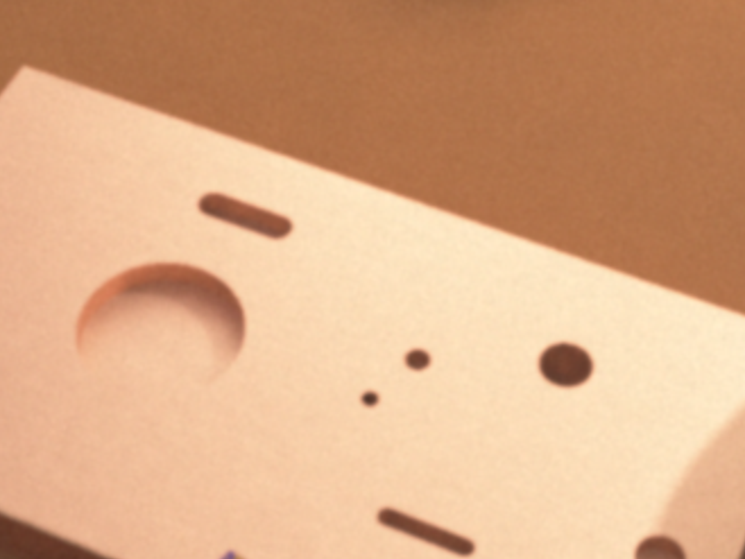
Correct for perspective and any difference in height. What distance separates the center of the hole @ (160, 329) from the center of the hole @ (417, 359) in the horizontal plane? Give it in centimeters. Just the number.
5.8
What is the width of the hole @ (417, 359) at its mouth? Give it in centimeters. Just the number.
0.6
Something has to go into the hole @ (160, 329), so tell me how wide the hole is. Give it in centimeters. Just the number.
3.8
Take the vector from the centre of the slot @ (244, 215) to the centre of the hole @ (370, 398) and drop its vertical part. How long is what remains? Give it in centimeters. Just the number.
5.9
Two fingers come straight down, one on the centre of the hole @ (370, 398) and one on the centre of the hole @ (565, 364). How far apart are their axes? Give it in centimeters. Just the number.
4.4
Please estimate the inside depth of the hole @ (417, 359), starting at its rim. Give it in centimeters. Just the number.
0.5
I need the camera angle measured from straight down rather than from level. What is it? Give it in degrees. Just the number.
38
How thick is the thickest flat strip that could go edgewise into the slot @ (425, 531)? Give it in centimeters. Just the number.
0.5
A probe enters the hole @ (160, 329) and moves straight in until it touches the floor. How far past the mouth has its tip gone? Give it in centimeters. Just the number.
0.7
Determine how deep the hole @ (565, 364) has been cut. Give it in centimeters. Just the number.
1.2
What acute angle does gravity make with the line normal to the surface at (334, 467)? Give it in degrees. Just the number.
0
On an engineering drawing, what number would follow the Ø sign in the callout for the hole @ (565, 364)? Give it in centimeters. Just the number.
1.2
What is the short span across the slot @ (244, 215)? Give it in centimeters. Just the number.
0.8
